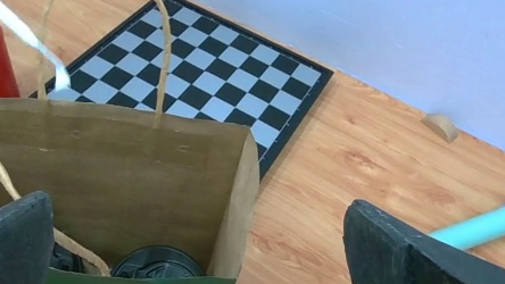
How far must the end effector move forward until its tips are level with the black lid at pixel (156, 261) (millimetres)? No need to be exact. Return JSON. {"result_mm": 107}
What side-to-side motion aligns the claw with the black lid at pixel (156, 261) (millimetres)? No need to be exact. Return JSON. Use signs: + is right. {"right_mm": -46}
